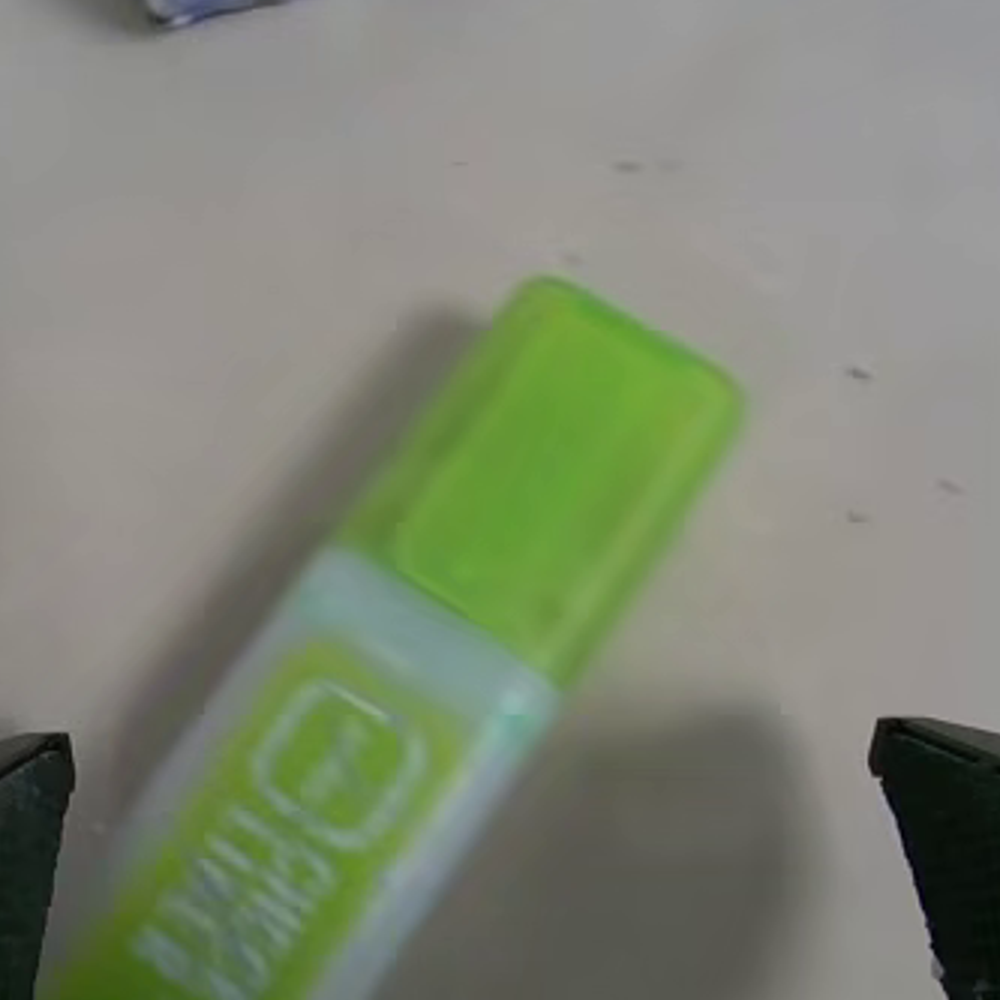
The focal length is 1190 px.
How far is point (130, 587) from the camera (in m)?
0.129
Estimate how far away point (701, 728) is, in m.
0.123
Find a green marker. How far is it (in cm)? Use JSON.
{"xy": [340, 848], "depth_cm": 10.1}
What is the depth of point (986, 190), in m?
0.141
